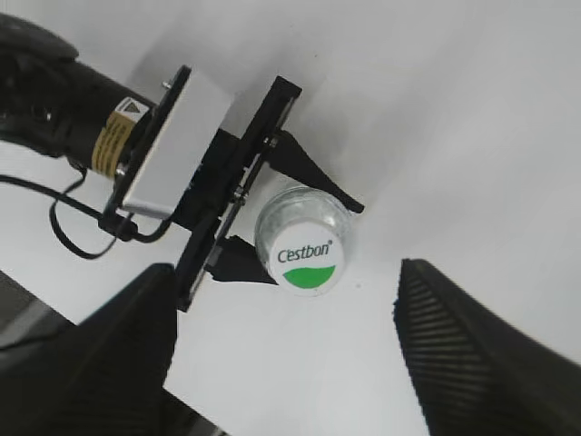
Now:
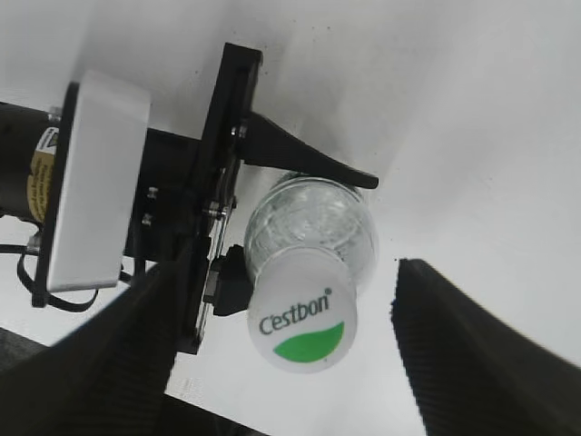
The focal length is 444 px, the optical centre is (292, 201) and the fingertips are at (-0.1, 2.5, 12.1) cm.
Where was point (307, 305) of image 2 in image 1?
[314, 248]
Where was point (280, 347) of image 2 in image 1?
[289, 273]
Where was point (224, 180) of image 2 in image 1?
[249, 174]
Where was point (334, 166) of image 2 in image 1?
[333, 185]
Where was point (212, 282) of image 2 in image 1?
[216, 255]
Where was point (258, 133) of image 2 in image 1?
[285, 146]
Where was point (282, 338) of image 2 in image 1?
[291, 267]
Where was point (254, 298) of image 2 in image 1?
[277, 236]
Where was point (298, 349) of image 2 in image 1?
[300, 277]
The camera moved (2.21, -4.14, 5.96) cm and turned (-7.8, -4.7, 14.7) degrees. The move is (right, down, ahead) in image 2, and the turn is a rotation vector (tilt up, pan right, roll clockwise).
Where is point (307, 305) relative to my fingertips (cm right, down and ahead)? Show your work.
Match in image 1: (314, 248)
Lens distortion: small
Corrected for the turn = (314, 248) rotated by (7.8, 4.7, -14.7) degrees = (354, 176)
Shift in y = 176 - 305 = -129 px
Pixels from centre = 176 - 201 = -25 px
Depth = (focal length · move down - pixels from centre · move ahead) / shift = (444 · (-4.14) - (-25) · 5.96) / (-129) = (-1838.16 - (-149)) / (-129) = -1689.16 / (-129) = 13.1 cm
Right of the camera = (x - centre x) · depth / focal length = (307 - 292) · 13.1 / 444 = 0.4 cm
Down from the camera = (y - centre y) · depth / focal length = (305 - 201) · 13.1 / 444 = 3.1 cm
Offset = (right, down, depth) - fingertips = (0.4, 3.1, 13.1) - (-0.1, 2.5, 12.1) = (0.5, 0.6, 1.0) cm
Between the fingers? maybe
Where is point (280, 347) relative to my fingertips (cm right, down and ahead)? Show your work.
Match in image 1: (289, 273)
Lens distortion: small
Corrected for the turn = (289, 273) rotated by (7.8, 4.7, -14.7) degrees = (336, 207)
Shift in y = 207 - 347 = -140 px
Pixels from centre = 207 - 201 = 6 px
Depth = (focal length · move down - pixels from centre · move ahead) / shift = (444 · (-4.14) - 6 · 5.96) / (-140) = (-1838.16 - 35.76) / (-140) = -1873.92 / (-140) = 13.4 cm
Right of the camera = (x - centre x) · depth / focal length = (280 - 292) · 13.4 / 444 = -0.4 cm
Down from the camera = (y - centre y) · depth / focal length = (347 - 201) · 13.4 / 444 = 4.4 cm
Offset = (right, down, depth) - fingertips = (-0.4, 4.4, 13.4) - (-0.1, 2.5, 12.1) = (-0.3, 1.9, 1.3) cm
Between the fingers? no
